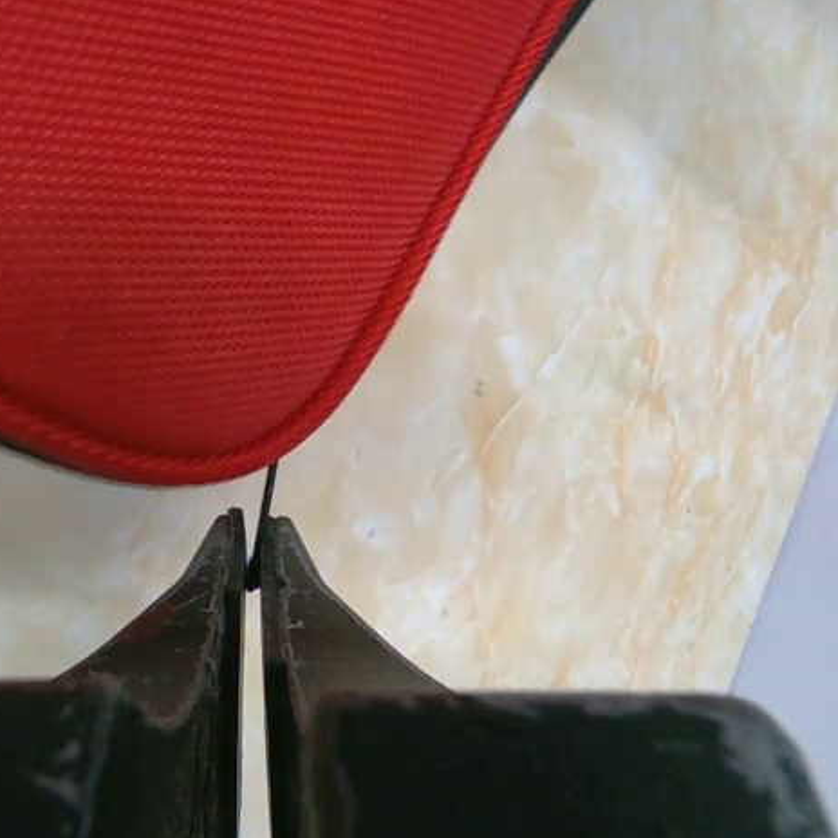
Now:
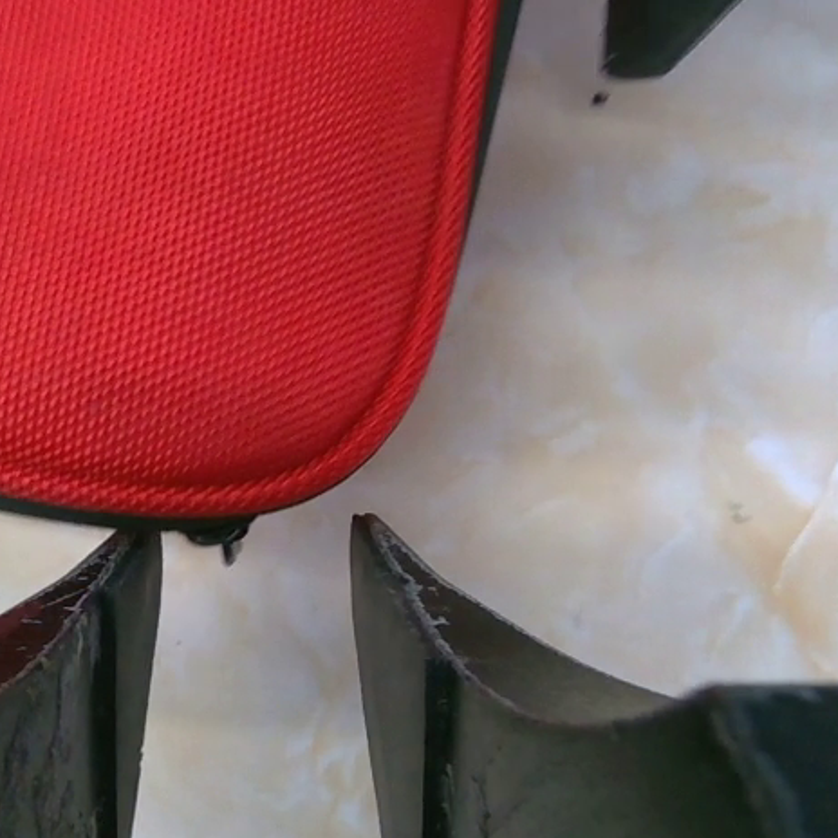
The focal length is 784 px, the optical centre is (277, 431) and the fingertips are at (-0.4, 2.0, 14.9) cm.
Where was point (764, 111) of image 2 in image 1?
[594, 66]
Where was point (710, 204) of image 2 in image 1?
[539, 134]
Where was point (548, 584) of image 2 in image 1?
[347, 424]
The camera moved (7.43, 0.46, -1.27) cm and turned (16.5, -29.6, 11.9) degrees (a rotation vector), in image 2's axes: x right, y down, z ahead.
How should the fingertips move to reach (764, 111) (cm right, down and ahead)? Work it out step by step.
Same point in image 1: (594, 66)
Lens distortion: small
With the camera's turn undone = (594, 66) rotated by (-16.5, 29.6, -11.9) degrees = (1063, 109)
Disparity in x = 1063 - 764 = 299 px
Pixels from centre = 1063 - 277 = 786 px
Depth = (focal length × move right - pixels from centre × move ahead) / disparity = (784 × 7.43 - 786 × (-1.27)) / 299 = (5825.12 - (-998.22)) / 299 = 6823.34 / 299 = 22.8 cm
Right of the camera ≈ 14.4 cm
Down from the camera ≈ -9.5 cm
From the fingertips = (right, down, depth) - fingertips = (14.4, -9.5, 22.8) - (-0.4, 2.0, 14.9) = (14.8, -11.5, 7.9) cm
Is that point where the fingertips would close? no
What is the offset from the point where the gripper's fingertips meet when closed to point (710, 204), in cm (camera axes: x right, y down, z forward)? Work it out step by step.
Same point in image 1: (539, 134)
Lens distortion: small
With the camera's turn undone = (539, 134) rotated by (-16.5, 29.6, -11.9) degrees = (1012, 209)
Disparity in x = 1012 - 710 = 302 px
Pixels from centre = 1012 - 277 = 735 px
Depth = (focal length × move right - pixels from centre × move ahead) / disparity = (784 × 7.43 - 735 × (-1.27)) / 302 = (5825.12 - (-933.45)) / 302 = 6758.57 / 302 = 22.4 cm
Right of the camera ≈ 12.5 cm
Down from the camera ≈ -6.6 cm
From the fingertips = (right, down, depth) - fingertips = (12.5, -6.6, 22.4) - (-0.4, 2.0, 14.9) = (12.9, -8.6, 7.5) cm
Is that point where the fingertips would close? no
